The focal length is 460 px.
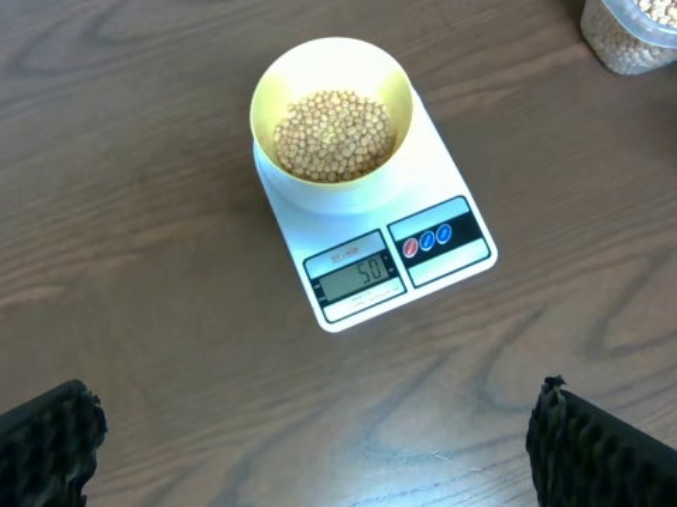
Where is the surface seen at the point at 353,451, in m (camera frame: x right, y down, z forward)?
(0.011, 0.150, 0.346)

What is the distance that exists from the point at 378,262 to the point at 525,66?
0.234 meters

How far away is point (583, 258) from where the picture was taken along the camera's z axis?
0.376m

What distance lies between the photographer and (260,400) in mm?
358

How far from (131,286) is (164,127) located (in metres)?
0.154

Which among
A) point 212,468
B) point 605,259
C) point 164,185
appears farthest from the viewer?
point 164,185

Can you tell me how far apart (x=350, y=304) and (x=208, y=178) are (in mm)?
175

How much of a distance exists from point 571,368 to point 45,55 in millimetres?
570

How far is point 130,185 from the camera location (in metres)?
0.412

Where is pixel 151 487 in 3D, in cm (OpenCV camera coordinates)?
(-14.4, 18.1, 34.5)

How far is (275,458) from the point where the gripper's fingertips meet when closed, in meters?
0.283

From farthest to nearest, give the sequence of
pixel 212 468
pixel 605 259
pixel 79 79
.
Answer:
1. pixel 79 79
2. pixel 605 259
3. pixel 212 468

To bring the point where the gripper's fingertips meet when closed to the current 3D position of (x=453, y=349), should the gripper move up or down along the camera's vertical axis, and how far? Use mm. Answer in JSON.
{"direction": "down", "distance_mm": 42}

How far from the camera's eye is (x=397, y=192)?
370 millimetres

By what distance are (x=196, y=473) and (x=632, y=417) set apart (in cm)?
32.9

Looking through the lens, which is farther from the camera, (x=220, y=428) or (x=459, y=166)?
(x=459, y=166)

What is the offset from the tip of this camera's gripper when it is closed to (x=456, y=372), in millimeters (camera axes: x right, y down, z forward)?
(95, 58, 262)

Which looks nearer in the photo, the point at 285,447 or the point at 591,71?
the point at 285,447

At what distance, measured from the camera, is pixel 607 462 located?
7.9cm

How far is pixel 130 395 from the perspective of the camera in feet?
1.193

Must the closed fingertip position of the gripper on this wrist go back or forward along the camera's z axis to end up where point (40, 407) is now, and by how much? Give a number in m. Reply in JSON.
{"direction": "back", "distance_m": 0.020}

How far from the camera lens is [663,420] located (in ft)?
1.123

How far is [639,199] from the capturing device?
0.386 m

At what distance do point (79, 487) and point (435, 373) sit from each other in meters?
0.302

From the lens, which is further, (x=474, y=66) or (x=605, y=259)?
(x=474, y=66)

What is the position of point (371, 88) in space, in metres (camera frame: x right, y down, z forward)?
(0.026, -0.132, 0.366)

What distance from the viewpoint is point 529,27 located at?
1.424ft
